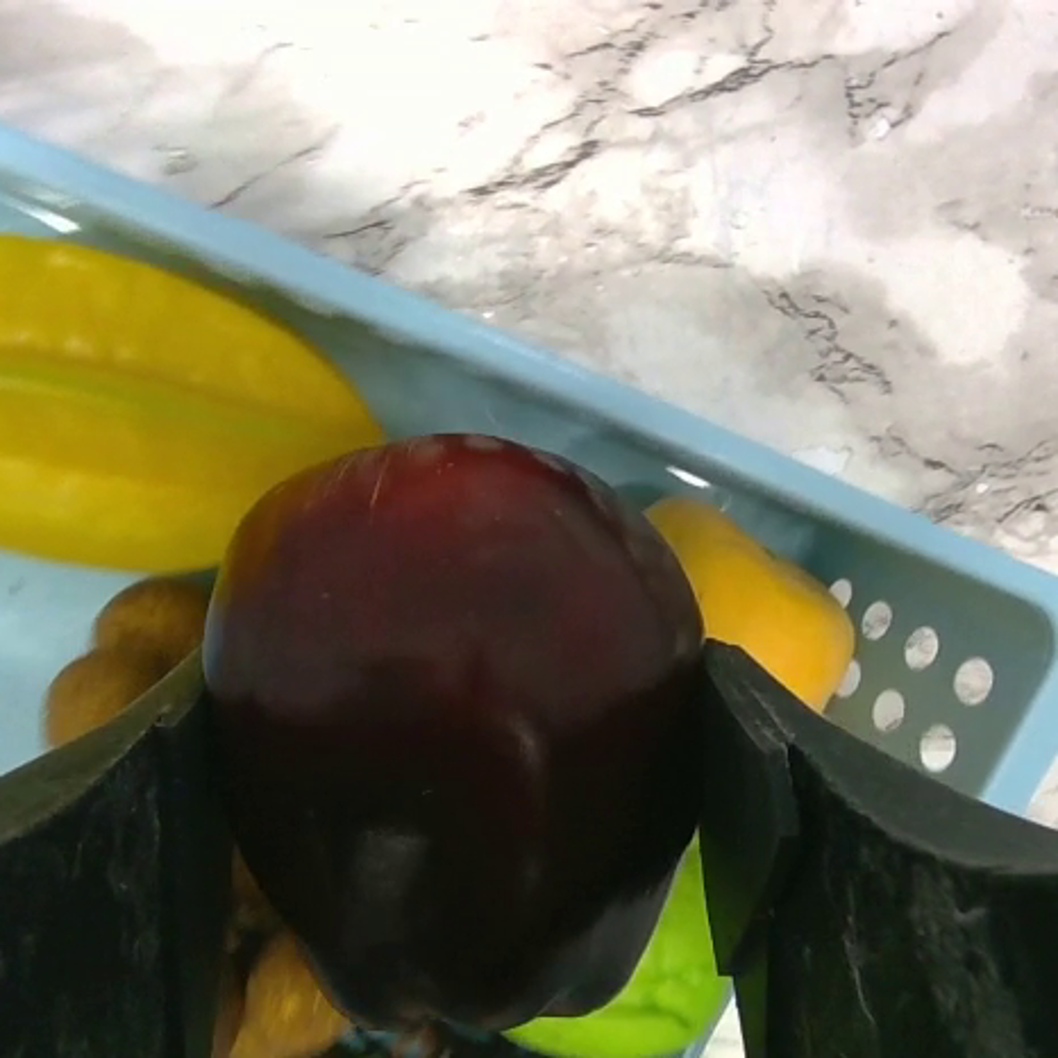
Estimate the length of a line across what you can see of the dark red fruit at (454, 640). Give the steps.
Real span: about 7.4 cm
Edges: (454, 434), (454, 1020)
Span in the image = 1020 - 434 = 586 px
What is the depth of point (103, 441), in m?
0.15
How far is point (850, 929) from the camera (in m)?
0.07
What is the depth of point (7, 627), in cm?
20.2
